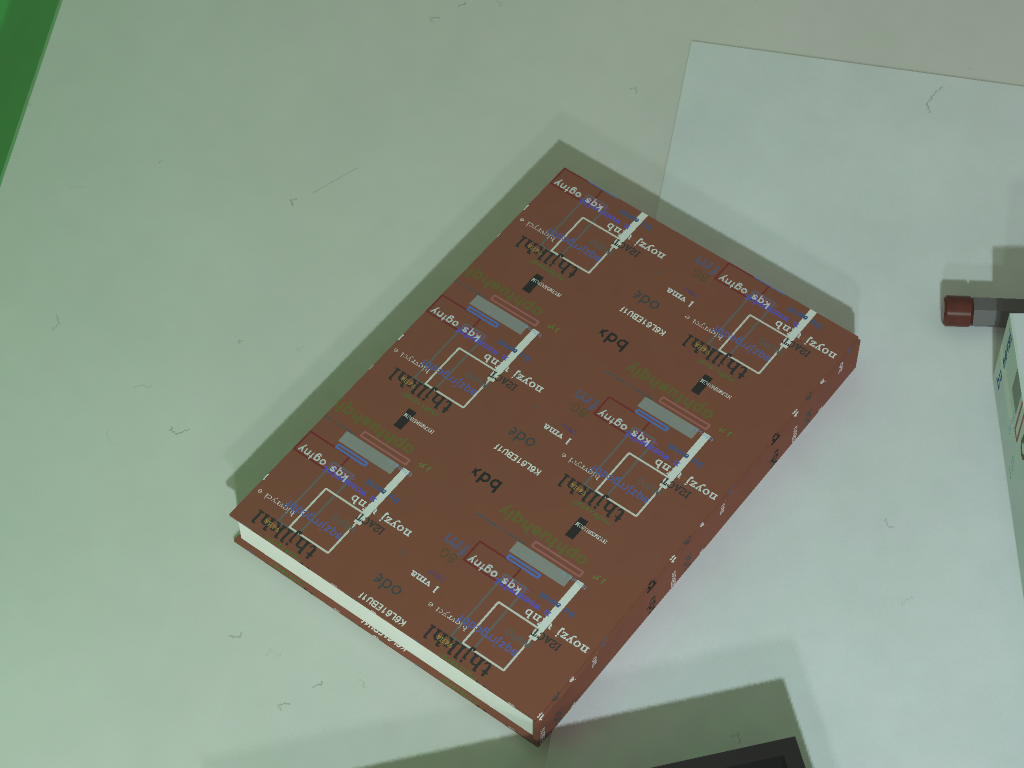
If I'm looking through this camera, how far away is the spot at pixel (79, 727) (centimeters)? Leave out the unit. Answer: 78.5
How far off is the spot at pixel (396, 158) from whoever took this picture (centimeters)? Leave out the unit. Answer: 91.5
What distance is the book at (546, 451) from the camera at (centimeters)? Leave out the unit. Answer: 82.2
